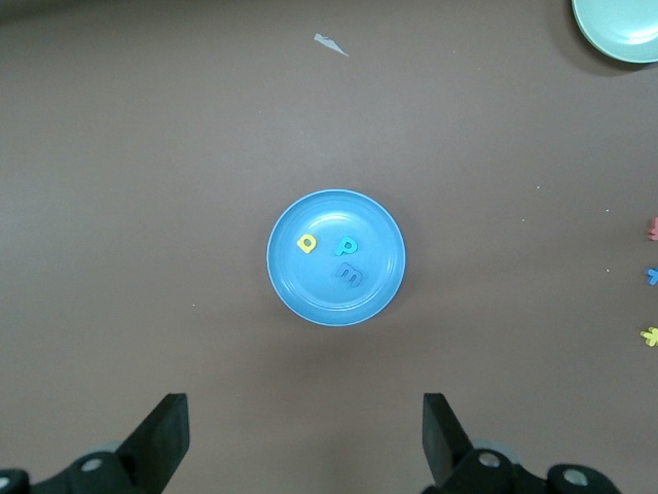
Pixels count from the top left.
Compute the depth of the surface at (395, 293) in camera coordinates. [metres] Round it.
0.57 m

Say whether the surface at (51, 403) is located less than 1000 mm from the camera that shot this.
Yes

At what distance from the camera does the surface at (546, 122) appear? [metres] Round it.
0.56 m

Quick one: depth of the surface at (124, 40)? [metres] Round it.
0.56 m

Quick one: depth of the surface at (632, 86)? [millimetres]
552 mm

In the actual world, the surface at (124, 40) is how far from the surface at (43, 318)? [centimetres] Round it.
44 cm

